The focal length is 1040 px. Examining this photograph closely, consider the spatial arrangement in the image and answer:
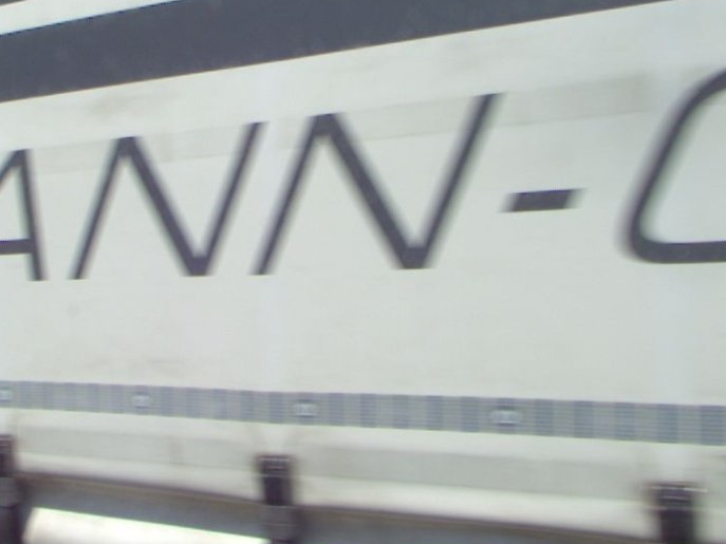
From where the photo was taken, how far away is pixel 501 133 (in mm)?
1577

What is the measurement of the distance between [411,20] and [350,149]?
21cm

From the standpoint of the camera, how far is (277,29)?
168cm

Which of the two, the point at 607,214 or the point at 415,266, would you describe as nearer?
the point at 607,214

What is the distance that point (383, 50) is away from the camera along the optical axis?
61.0 inches

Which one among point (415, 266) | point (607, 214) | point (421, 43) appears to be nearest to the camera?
point (607, 214)

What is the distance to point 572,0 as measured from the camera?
4.50 ft

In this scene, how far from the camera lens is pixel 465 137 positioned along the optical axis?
1605 mm

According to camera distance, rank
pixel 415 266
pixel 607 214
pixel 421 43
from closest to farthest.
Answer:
pixel 607 214 → pixel 421 43 → pixel 415 266

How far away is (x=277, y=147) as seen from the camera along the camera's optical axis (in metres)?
1.69

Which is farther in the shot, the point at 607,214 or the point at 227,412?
the point at 227,412

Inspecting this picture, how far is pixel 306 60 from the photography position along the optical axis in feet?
5.43

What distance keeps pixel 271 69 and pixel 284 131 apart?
0.10 meters

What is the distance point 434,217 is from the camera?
149cm

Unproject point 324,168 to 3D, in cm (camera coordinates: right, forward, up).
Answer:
(-7, 168, 16)

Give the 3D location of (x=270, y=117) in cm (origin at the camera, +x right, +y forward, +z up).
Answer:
(-16, 170, 24)

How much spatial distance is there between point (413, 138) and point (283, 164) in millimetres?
277

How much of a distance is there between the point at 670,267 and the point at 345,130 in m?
0.49

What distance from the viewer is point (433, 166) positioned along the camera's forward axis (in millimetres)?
1500

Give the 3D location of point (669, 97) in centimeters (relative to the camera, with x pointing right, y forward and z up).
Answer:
(35, 133, 20)

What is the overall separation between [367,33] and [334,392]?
527 millimetres

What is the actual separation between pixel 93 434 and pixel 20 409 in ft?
0.46
